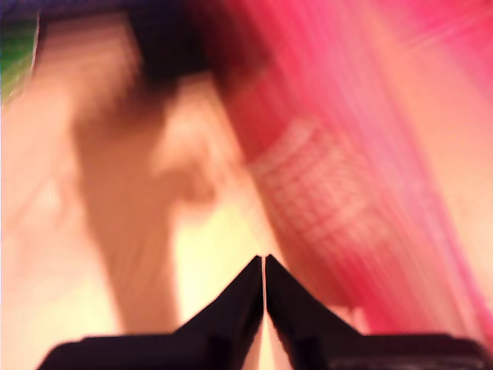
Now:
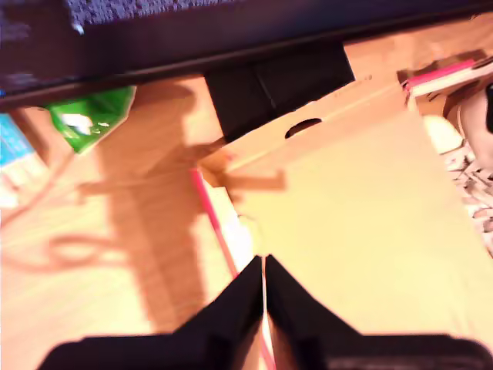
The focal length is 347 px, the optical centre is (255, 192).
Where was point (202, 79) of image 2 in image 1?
out of view
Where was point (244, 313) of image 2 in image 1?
on the gripper
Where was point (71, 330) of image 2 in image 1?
out of view
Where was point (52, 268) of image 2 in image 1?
out of view
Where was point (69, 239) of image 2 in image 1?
out of view
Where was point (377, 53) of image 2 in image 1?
out of view
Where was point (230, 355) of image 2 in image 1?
on the gripper
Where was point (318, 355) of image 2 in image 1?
on the gripper
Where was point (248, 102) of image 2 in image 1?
out of view
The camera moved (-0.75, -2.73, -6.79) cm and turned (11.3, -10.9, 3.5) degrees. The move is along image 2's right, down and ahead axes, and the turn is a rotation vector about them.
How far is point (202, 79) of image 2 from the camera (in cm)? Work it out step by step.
Same point in image 1: out of view, so can't triangulate
Depth: about 41.1 cm
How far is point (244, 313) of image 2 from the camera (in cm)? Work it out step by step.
Same point in image 1: it moves with the camera, so can't triangulate
Depth: about 8.8 cm
